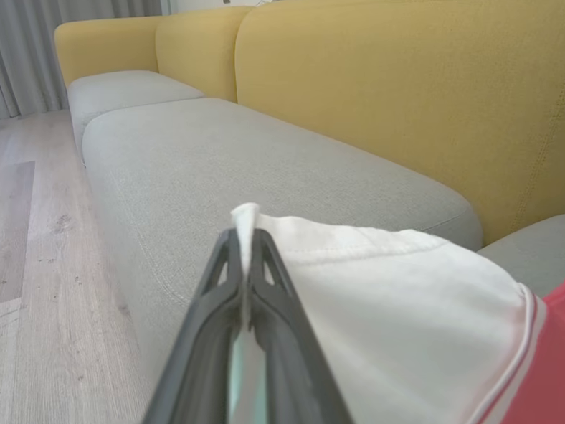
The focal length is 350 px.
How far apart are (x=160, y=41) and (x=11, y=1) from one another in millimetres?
1396

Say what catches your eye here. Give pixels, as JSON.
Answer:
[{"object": "white sleeve", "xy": [393, 312]}]

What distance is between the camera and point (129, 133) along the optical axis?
909mm

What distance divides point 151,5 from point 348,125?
2.859 meters

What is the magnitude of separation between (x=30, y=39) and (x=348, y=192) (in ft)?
10.330

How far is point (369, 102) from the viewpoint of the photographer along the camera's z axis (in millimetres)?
832

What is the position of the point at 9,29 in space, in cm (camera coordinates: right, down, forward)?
(-209.1, -141.6, 241.6)

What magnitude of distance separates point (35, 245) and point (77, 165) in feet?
2.445

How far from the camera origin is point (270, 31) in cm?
112.9

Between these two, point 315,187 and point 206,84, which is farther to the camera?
point 206,84

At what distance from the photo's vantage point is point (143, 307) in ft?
1.508

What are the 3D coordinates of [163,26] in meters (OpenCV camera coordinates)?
(-0.733, -1.144, 2.077)

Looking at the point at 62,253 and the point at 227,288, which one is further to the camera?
the point at 62,253

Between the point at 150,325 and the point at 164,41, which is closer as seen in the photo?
the point at 150,325

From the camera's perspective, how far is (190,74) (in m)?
1.770

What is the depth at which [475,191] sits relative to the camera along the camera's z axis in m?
0.672

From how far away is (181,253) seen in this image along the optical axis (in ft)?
1.503

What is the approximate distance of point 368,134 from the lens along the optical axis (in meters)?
0.855
